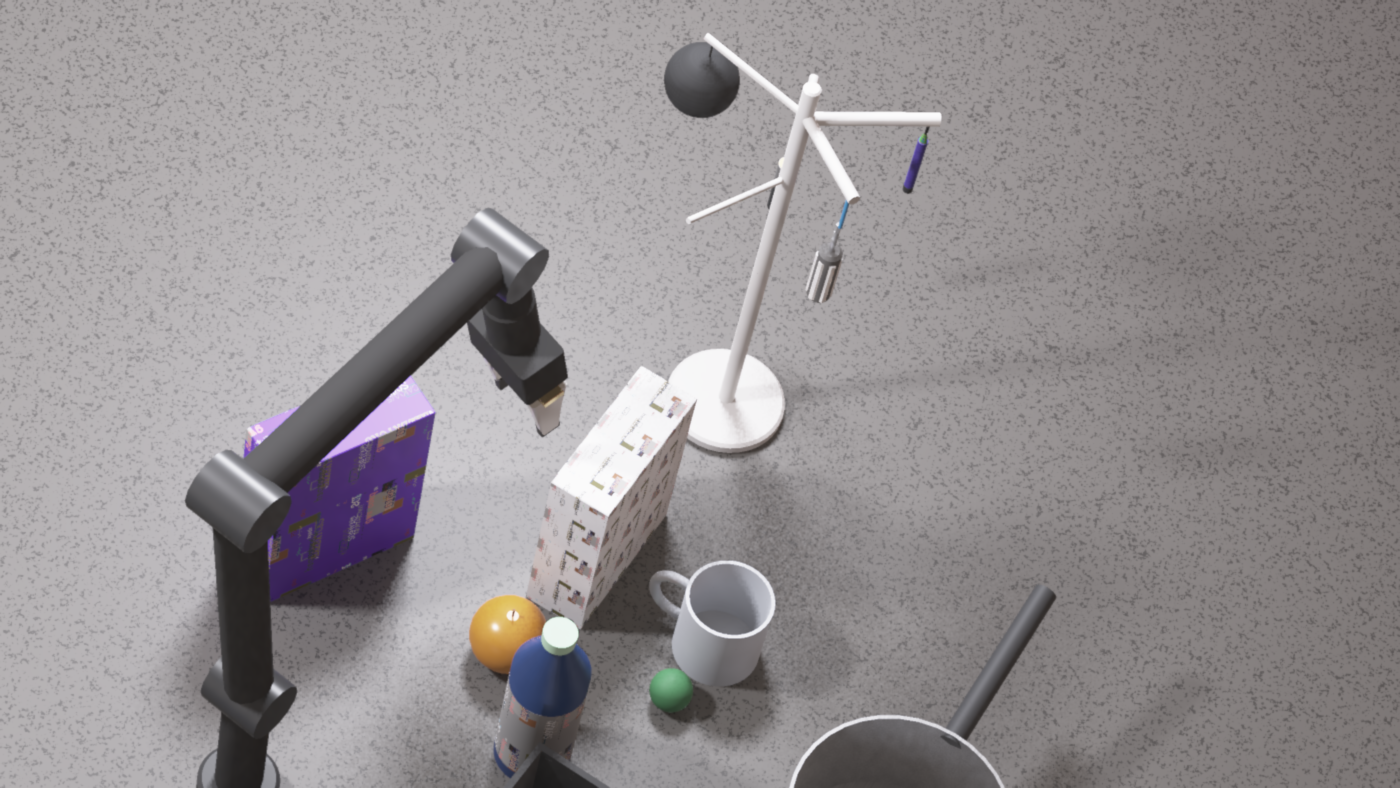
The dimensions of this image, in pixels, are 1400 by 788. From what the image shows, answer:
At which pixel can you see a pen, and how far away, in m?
[915, 164], 3.528 m

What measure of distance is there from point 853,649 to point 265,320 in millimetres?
642

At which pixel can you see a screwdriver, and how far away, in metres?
[825,270], 3.491 metres

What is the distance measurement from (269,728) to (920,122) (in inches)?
30.13

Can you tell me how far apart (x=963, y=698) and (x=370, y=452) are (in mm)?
605

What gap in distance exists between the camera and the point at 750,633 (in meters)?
3.589

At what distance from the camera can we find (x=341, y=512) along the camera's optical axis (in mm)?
3572

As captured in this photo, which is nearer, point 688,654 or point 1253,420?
point 688,654

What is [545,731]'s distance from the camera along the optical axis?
3487mm

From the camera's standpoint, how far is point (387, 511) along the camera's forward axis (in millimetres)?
3621

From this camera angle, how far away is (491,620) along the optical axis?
3.585m

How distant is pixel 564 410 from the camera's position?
379.9 cm

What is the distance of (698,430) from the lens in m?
3.792

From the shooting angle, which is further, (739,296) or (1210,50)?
(1210,50)

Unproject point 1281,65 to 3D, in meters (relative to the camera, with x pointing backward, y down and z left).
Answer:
(-4.177, -0.343, -0.607)

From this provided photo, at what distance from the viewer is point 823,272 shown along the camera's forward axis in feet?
11.464

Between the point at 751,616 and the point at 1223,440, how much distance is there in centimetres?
53.6

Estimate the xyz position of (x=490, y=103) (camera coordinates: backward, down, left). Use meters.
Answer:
(-3.991, -0.290, 0.209)

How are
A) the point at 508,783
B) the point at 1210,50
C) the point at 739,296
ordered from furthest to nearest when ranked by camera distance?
the point at 1210,50 > the point at 739,296 > the point at 508,783
